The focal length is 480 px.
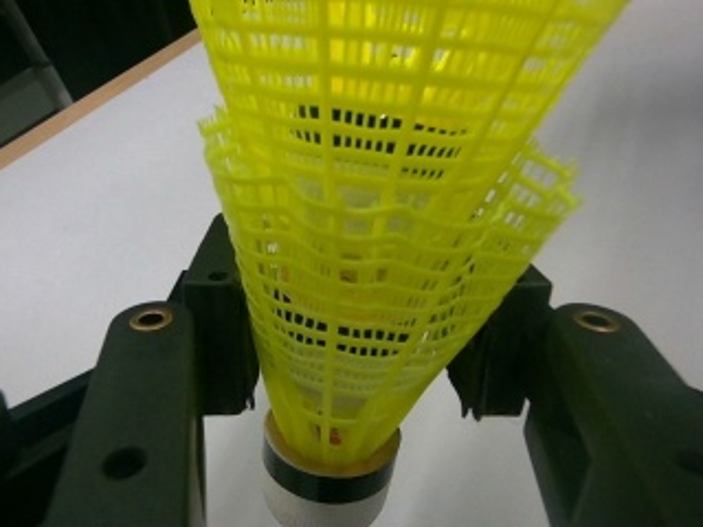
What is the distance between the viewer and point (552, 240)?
8.32 inches

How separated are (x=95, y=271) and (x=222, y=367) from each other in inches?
7.50

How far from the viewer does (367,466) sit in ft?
0.288

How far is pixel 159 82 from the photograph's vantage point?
436 millimetres

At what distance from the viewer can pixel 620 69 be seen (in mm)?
316

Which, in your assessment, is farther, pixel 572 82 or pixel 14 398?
pixel 572 82

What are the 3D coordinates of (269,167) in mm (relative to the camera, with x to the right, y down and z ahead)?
(-11, -13, 62)

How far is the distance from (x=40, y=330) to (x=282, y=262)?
20.3 cm

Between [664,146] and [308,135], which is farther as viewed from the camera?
[664,146]

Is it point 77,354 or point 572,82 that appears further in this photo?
point 572,82

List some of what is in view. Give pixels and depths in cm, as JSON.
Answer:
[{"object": "shuttlecocks", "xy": [374, 253], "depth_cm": 6.4}]

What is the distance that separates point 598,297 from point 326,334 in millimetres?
148

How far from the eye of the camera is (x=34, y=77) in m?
1.519

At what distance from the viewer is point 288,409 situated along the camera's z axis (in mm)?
85

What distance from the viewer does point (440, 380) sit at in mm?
169

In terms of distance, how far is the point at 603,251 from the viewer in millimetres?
202

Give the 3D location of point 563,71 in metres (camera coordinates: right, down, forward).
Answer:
(0.024, -0.022, 0.057)

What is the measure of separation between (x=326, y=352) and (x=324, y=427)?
0.056 ft
